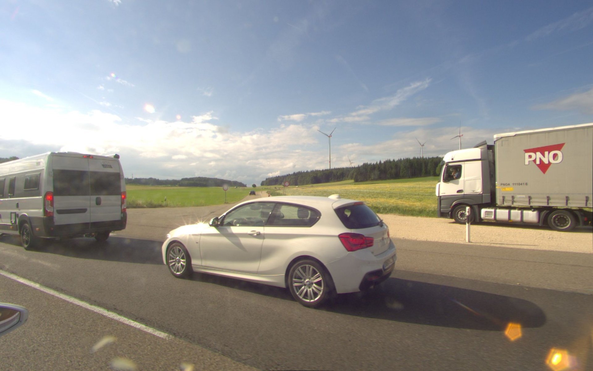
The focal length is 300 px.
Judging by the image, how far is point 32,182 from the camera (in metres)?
8.10

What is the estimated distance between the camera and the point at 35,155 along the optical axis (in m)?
8.37

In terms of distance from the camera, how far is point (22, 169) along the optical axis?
8511mm

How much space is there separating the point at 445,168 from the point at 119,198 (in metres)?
14.6

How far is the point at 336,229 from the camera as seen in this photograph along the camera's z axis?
396 cm

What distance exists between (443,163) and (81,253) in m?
15.4

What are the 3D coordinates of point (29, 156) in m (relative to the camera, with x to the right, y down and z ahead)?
(-7.48, -0.93, 8.48)

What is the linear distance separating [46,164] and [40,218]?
51.3 inches

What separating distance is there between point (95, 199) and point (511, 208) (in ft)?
53.5

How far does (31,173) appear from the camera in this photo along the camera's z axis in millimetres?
8031

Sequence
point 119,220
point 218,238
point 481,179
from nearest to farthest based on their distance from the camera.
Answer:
point 218,238
point 119,220
point 481,179

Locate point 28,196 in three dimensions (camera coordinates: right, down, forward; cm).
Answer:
(-710, 14, 804)

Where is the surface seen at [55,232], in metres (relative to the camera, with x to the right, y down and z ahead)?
(-6.12, 1.00, 7.70)

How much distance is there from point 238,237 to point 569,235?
12925mm

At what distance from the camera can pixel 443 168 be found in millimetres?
15579

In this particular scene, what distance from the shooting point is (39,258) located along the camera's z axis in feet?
23.6

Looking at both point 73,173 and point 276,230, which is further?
point 73,173

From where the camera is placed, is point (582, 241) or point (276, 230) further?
point (582, 241)

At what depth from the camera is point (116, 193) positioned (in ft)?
29.5

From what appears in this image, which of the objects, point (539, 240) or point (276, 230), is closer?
point (276, 230)

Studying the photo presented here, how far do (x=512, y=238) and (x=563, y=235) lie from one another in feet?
9.50

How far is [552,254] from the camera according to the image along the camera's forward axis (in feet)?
24.9

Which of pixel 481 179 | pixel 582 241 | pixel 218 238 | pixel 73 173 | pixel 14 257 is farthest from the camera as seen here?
pixel 481 179
